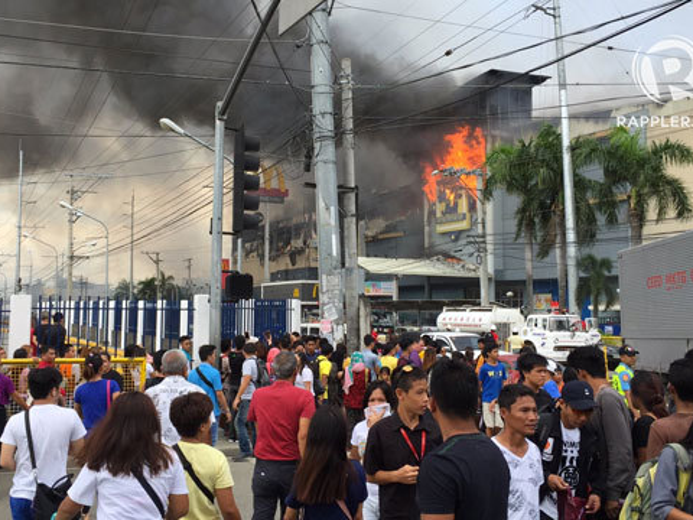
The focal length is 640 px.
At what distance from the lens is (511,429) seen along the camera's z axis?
129 inches

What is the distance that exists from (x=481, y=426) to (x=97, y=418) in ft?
15.8

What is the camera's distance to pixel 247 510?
6320 millimetres

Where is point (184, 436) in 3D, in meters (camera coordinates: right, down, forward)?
(-0.83, 0.90, 3.21)

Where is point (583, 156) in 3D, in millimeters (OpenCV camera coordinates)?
(10602, -4627, 29419)

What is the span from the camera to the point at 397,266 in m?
55.1

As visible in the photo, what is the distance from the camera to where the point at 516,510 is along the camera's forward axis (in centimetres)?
304

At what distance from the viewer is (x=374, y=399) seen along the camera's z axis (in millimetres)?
4421

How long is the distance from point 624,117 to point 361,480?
4561 centimetres

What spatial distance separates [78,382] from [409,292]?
170 ft

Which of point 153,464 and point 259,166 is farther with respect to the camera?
point 259,166

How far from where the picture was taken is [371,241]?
221 feet

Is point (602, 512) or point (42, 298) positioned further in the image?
point (42, 298)

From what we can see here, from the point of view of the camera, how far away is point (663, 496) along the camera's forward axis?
3.01 m

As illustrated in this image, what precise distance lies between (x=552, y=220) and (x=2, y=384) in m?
28.3

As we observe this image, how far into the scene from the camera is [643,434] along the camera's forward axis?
4308 mm

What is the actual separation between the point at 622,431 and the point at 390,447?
5.15ft

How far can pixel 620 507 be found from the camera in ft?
13.3

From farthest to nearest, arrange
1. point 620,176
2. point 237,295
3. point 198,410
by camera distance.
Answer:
point 620,176
point 237,295
point 198,410

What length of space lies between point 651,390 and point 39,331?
987 cm

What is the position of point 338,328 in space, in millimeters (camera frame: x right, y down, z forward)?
(-157, 1300, 12149)

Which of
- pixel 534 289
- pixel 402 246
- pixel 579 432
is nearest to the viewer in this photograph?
pixel 579 432

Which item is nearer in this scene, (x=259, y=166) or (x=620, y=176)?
(x=259, y=166)
